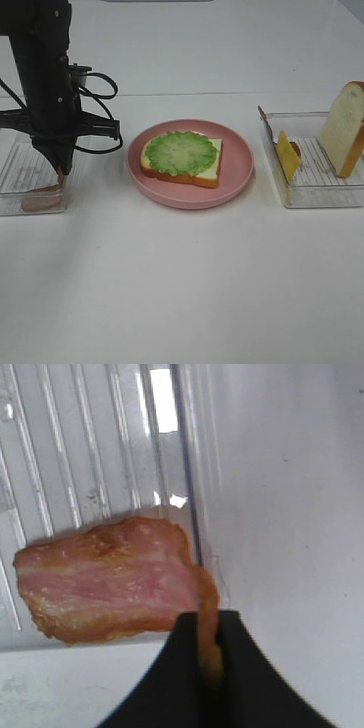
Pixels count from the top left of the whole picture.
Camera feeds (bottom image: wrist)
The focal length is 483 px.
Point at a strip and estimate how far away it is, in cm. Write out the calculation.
Pixel: (104, 581)
Edge pixels: (21, 595), (195, 565)
Size in the image = sqrt((195 - 21)^2 + (595 - 565)^2) = 177 px
Actual size: about 6.5 cm
Depth = focal length * actual size / size in the image = 483 * 6.5 / 177 = 17.7 cm
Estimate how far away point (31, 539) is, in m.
0.18
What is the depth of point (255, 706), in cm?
7.7
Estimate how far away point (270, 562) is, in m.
0.17
